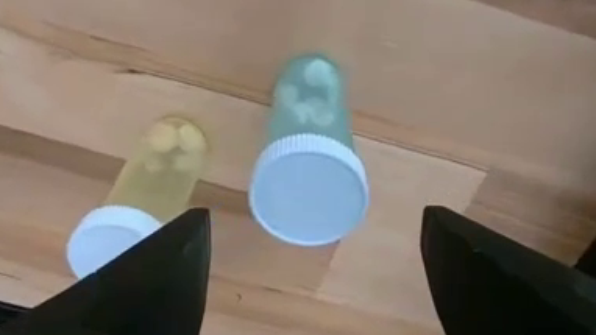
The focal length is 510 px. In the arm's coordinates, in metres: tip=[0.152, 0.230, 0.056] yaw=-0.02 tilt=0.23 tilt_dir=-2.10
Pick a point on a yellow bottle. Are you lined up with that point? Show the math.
Yellow bottle: pixel (142, 193)
Going straight down, the gripper lands at: (325, 216)
Offset right in the picture ≈ -0.050 m
Offset up in the picture ≈ -0.012 m, ignoring height (the point only appears above the landing spot because of the viewpoint)
Picture right, in the arm's axes = (cos(yaw), sin(yaw)) = (cos(-0.02), sin(-0.02)) = (1.000, -0.020)
Picture up, in the arm's axes = (-sin(yaw), cos(yaw)) = (0.020, 1.000)
Move = offset right × picture right + offset up × picture up = -0.050 × (1.000, -0.020) + (-0.012) × (0.020, 1.000) = (-0.050, -0.011) m
Goal = tip + move = (0.152, 0.230) + (-0.050, -0.011) = (0.102, 0.219) m
Length of the move = √((-0.050)² + (-0.011)²) = 0.051 m
Lined up (within 0.02 m)? 0.051 ≥ 0.02, so no
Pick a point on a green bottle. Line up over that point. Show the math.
Green bottle: pixel (308, 156)
Going straight down, the gripper lands at: (325, 216)
Offset right in the picture ≈ -0.005 m
Offset up in the picture ≈ 0.015 m
Picture right, in the arm's axes = (cos(yaw), sin(yaw)) = (cos(-0.02), sin(-0.02)) = (1.000, -0.020)
Picture up, in the arm's axes = (-sin(yaw), cos(yaw)) = (0.020, 1.000)
Move = offset right × picture right + offset up × picture up = -0.005 × (1.000, -0.020) + 0.015 × (0.020, 1.000) = (-0.005, 0.015) m
Goal = tip + move = (0.152, 0.230) + (-0.005, 0.015) = (0.147, 0.245) m
Length of the move = √((-0.005)² + 0.015²) = 0.016 m
Lined up before the move (within 0.02 m)? 0.016 < 0.02, so yes
